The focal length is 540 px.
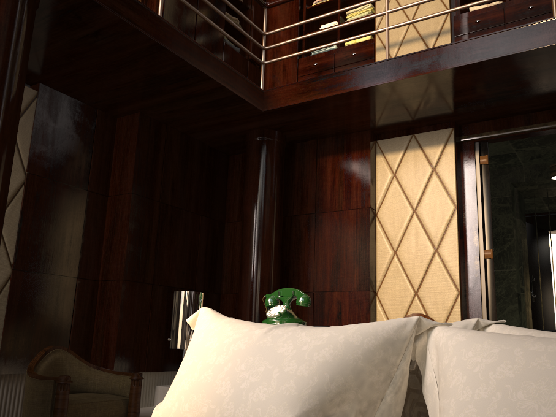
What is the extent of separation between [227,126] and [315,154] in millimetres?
726

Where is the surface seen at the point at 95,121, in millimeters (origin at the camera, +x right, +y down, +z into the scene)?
(-1306, -622, 3946)

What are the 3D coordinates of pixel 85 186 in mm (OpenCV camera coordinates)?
(-1333, -155, 3805)

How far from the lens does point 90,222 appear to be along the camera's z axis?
150 inches

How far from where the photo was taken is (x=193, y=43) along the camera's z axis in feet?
10.9

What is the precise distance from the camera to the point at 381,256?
394 cm

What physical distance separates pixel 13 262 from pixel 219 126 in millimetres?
1733

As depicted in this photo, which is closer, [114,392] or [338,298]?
[114,392]

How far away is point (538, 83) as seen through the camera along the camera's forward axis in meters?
3.31

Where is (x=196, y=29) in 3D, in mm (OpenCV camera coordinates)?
(-641, -1410, 4321)

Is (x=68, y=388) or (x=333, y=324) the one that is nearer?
(x=68, y=388)

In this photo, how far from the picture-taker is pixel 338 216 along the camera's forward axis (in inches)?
162

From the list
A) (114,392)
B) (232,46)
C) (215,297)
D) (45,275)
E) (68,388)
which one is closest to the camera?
(68,388)

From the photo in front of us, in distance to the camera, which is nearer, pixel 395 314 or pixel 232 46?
pixel 395 314

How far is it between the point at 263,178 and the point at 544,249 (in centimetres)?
289

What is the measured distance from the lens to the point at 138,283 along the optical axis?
3802 mm

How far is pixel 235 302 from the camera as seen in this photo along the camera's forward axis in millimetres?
4452

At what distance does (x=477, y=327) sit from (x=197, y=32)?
3.66m

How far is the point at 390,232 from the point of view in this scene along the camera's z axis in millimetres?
3947

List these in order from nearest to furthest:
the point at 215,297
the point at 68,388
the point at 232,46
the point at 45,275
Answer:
the point at 68,388
the point at 45,275
the point at 215,297
the point at 232,46

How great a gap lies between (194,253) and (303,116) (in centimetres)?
139

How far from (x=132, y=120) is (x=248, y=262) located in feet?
4.38

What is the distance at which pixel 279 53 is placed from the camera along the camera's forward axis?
4.97 m
